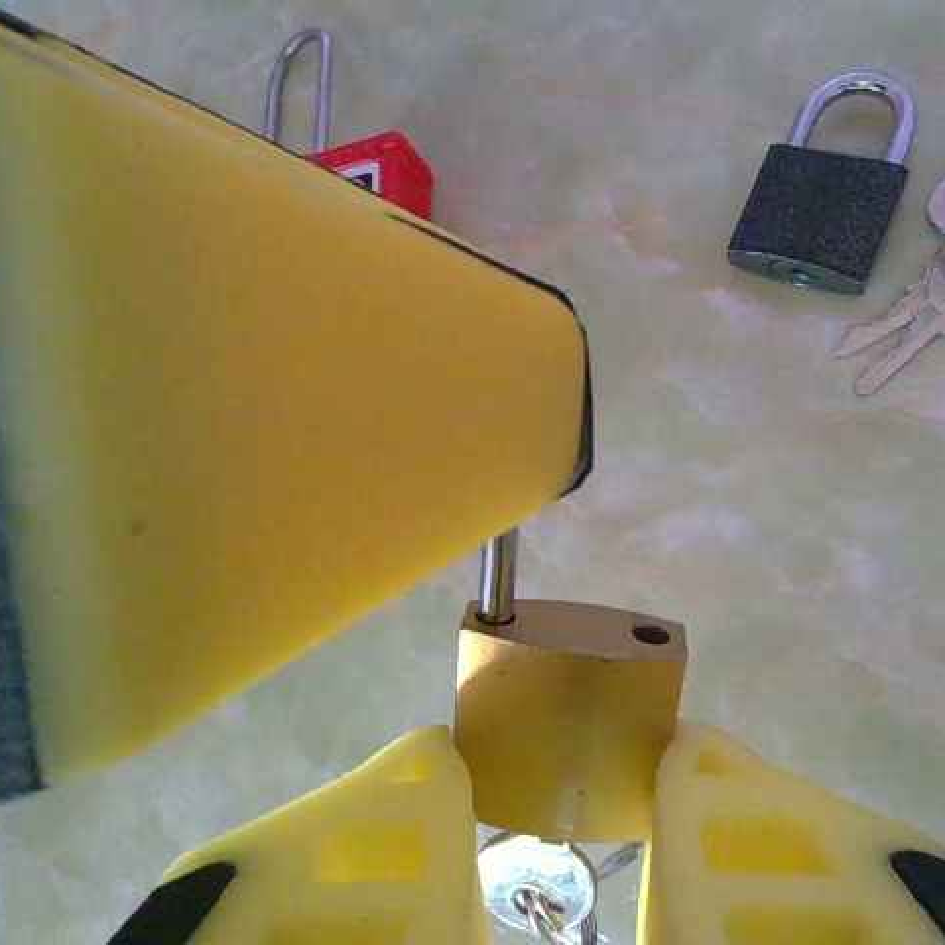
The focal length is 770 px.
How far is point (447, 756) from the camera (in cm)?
8.2
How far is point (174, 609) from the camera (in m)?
0.045
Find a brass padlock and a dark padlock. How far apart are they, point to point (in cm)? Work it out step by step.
Brass padlock: at (569, 688), depth ~ 7.9 cm
Dark padlock: at (814, 221), depth ~ 16.9 cm
Difference across the image ~ 9.6 cm
Depth difference = 16.9 - 7.9 = 9.0 cm
Distance = sqrt(difference across the image**2 + depth difference**2) = sqrt(9.6**2 + 9.0**2) = 13.2 cm
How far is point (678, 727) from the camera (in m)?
0.086
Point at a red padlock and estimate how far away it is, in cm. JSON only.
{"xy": [386, 166], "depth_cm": 20.3}
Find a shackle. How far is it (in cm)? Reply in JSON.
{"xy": [884, 87], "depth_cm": 17.7}
